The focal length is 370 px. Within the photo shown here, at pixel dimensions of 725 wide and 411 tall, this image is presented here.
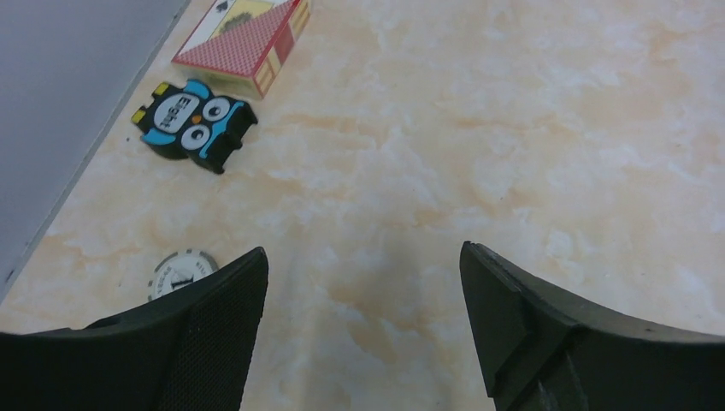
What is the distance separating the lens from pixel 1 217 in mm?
236

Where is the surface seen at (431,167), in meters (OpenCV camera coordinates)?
(0.038, -0.023, 0.226)

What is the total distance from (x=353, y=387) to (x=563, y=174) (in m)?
0.167

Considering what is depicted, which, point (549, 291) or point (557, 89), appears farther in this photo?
point (557, 89)

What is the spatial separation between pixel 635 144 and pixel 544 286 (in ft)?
0.596

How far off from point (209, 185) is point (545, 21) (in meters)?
0.267

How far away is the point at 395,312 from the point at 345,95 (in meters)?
0.150

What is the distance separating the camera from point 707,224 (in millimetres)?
198

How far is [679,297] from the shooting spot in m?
0.183

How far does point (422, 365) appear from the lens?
0.585ft

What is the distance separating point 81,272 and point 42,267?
0.086 ft

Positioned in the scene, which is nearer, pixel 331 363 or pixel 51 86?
pixel 331 363

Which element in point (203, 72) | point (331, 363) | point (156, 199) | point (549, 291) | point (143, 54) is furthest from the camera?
point (143, 54)

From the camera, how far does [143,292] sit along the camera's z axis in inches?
8.06

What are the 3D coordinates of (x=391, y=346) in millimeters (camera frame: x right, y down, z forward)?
(12, 70, 183)

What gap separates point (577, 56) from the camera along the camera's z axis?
25.5cm

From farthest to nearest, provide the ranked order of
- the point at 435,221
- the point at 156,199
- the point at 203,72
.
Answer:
the point at 203,72 > the point at 156,199 > the point at 435,221

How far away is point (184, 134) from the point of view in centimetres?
22.8

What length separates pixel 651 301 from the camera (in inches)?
7.20

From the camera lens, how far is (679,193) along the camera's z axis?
0.206 metres

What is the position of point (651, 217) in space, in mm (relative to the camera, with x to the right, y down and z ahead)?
(157, 6, 202)

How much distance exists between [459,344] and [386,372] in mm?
38

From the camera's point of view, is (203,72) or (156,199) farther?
(203,72)
